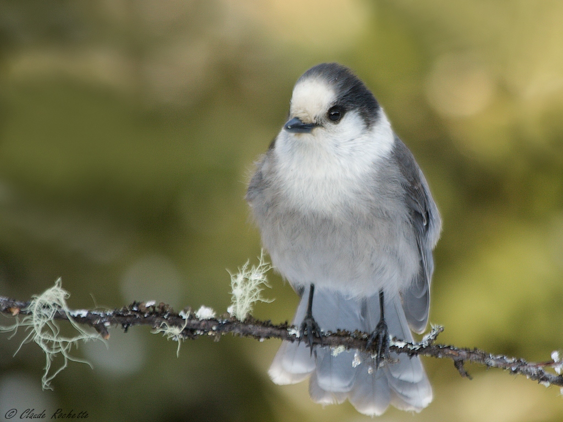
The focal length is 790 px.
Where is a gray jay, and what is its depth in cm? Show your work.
Pixel: (347, 240)
Edge pixels: (325, 66), (373, 415)
Apparent span = sqrt((373 - 325)^2 + (415 - 66)^2) = 352 px
Real span: about 21.5 cm
Distance = focal length * real span / apparent span = 790 * 21.5 / 352 = 48.3 cm
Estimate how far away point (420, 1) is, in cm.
52.5
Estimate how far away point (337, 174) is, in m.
0.458
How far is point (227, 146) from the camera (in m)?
0.515
